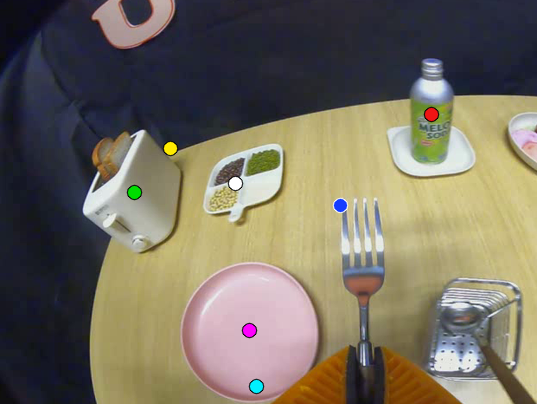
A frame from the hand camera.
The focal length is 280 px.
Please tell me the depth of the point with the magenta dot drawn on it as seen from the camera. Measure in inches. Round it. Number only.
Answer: 13
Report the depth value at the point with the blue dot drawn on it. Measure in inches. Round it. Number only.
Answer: 17
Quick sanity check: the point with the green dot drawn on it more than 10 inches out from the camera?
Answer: Yes.
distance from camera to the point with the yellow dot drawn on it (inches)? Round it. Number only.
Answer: 39
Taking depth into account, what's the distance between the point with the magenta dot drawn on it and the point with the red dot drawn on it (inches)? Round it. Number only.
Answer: 16
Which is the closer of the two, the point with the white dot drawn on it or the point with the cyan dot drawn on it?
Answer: point with the cyan dot drawn on it
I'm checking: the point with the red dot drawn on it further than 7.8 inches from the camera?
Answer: Yes.
